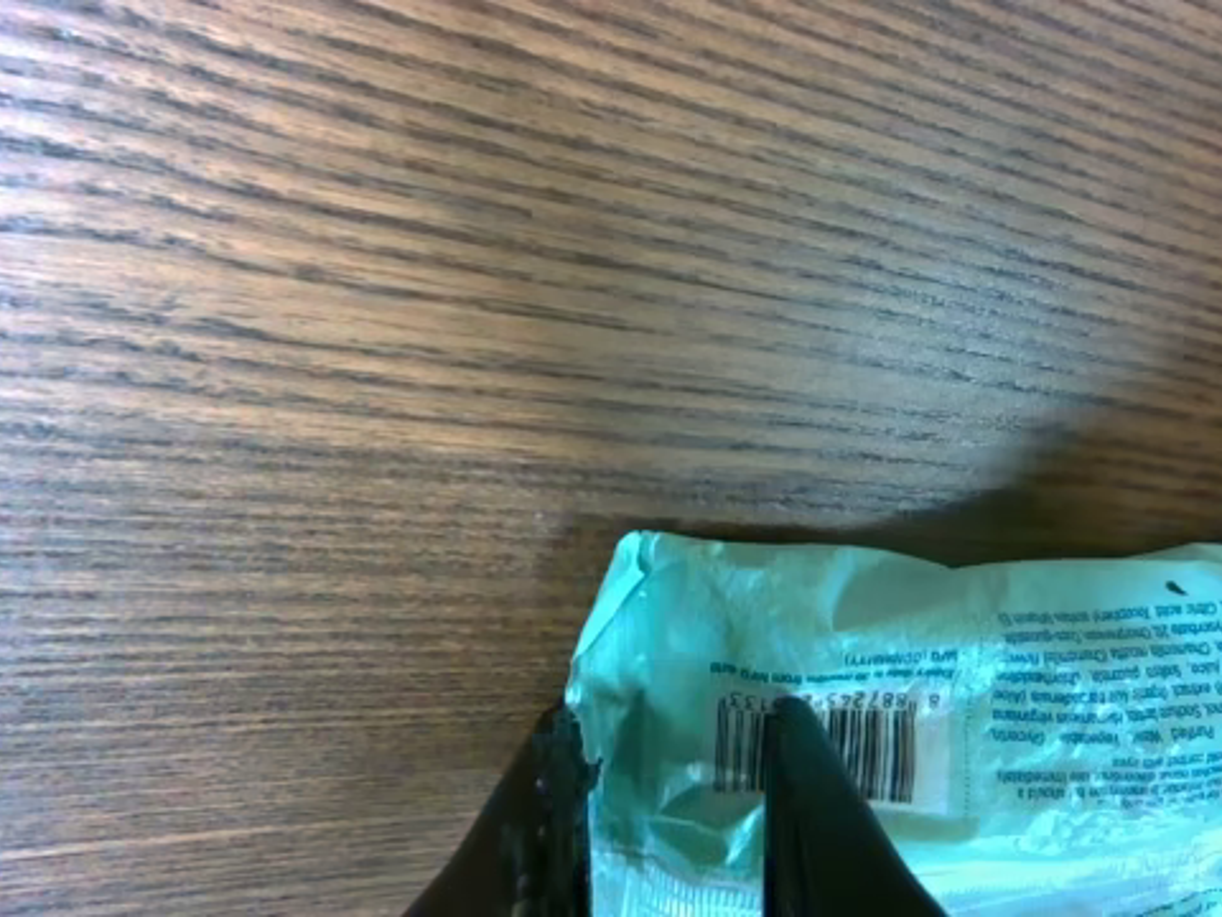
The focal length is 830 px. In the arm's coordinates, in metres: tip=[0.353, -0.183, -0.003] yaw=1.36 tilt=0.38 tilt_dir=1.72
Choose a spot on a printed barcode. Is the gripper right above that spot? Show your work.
Printed barcode: at (887, 747)
Where the gripper would land: (690, 752)
Gap right in the picture ≈ 0.023 m
Gap up in the picture ≈ 0.000 m
Picture right, in the arm's axes = (cos(yaw), sin(yaw)) = (cos(1.36), sin(1.36)) = (0.209, 0.978)
Picture up, in the arm's axes = (-sin(yaw), cos(yaw)) = (-0.978, 0.209)
Move = gap right × picture right + gap up × picture up = 0.023 × (0.209, 0.978) + 0.000 × (-0.978, 0.209) = (0.005, 0.022) m
New position = tip + move = (0.353, -0.183) + (0.005, 0.022) = (0.358, -0.161) m
Length of the move = √(0.005² + 0.022²) = 0.023 m
Lined up (within 0.02 m)? 0.023 ≥ 0.02, so no
